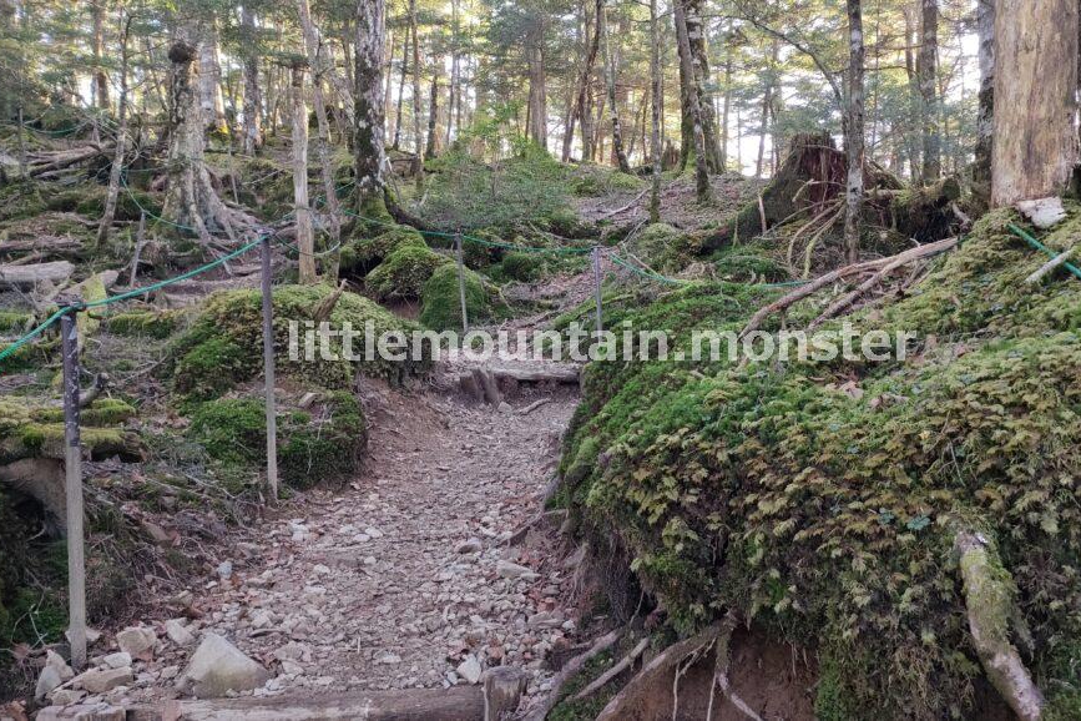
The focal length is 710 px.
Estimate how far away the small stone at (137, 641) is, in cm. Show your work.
Edges: (116, 640), (158, 640)
True span ≈ 21.5 cm
Span in pixels = 158 - 116 = 42 px
Depth = focal length · true span / span in pixels = 710 · 21.5 / 42 = 363.5 cm
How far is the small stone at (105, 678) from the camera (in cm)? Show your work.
Edges: (78, 682), (133, 678)
True span ≈ 26.2 cm
Span in pixels = √((133 - 78)² + (682 - 678)²) = 55 px
Depth = focal length · true span / span in pixels = 710 · 26.2 / 55 = 338.2 cm
